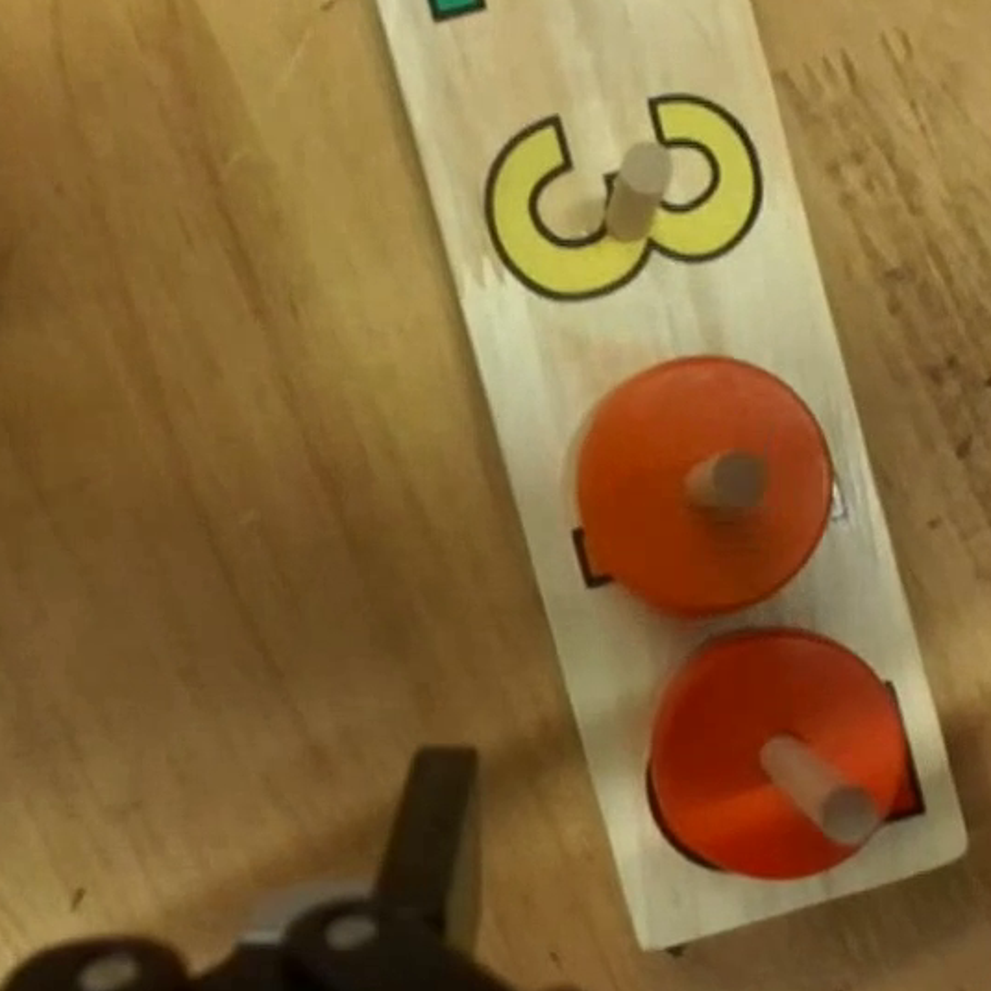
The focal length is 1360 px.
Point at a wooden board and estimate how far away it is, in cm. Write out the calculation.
Location: (677, 276)
Opposite edges: (500, 453), (842, 358)
Size in the image = √((842 − 500)² + (453 − 358)²) = 355 px
Physical size ≈ 5.5 cm
Distance from the camera = focal length × physical size / size in the image = 1360 × 5.5 / 355 = 21.1 cm
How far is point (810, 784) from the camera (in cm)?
16.9
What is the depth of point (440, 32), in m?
0.197
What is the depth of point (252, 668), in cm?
20.9
